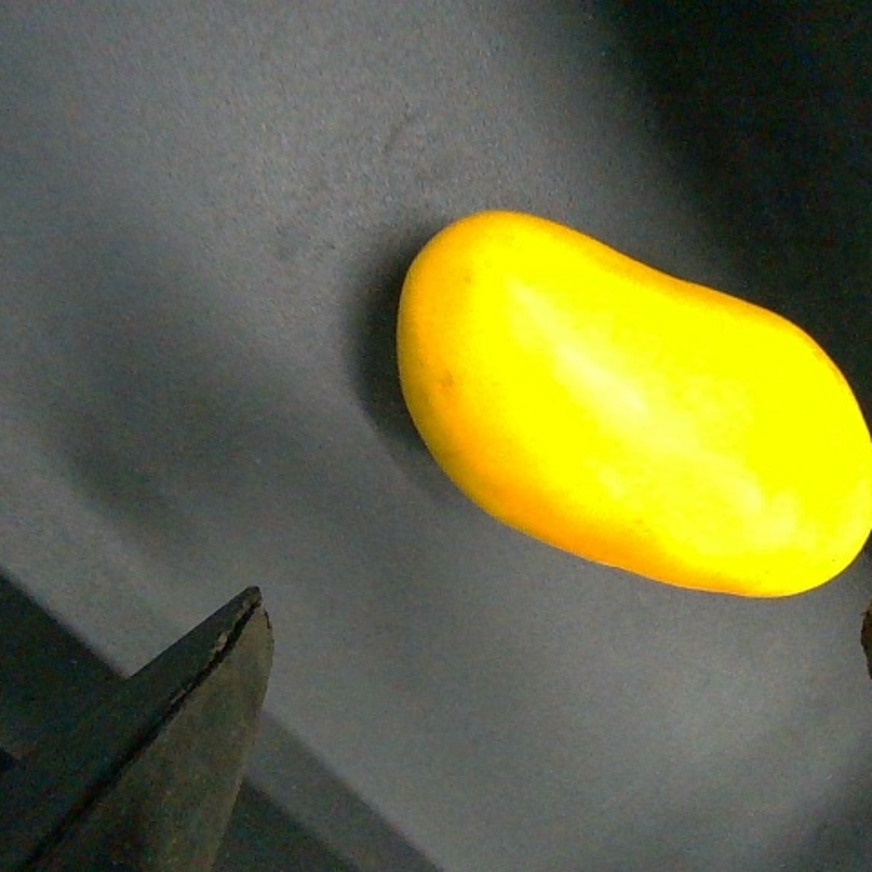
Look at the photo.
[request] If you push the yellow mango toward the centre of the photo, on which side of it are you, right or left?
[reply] right
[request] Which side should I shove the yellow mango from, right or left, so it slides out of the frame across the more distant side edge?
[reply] right
